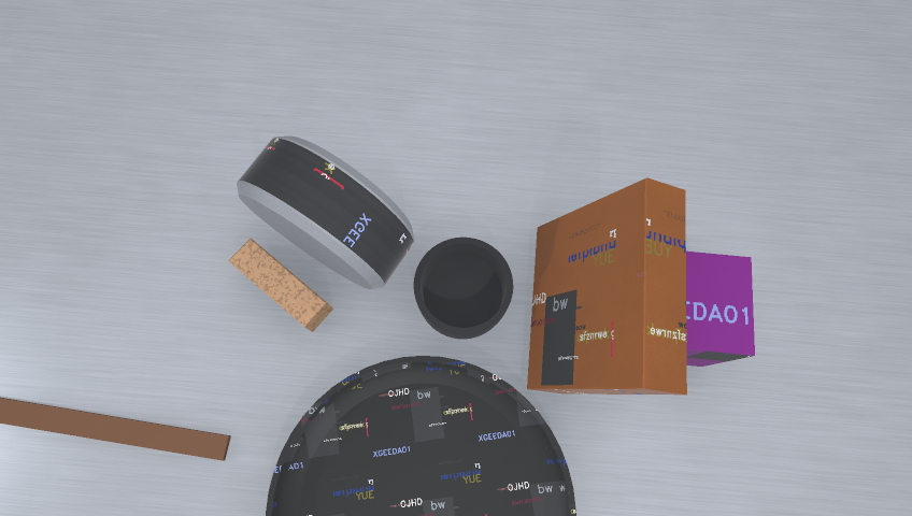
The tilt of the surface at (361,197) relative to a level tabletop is 31 deg.
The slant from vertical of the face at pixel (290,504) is 61 deg.
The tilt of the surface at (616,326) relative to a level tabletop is 65 deg.
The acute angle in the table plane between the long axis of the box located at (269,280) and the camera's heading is 52 deg.
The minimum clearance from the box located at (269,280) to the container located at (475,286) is 1.8 in.
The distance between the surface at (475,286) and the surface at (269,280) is 4.3 in.
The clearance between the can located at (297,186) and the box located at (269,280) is 0.4 in.
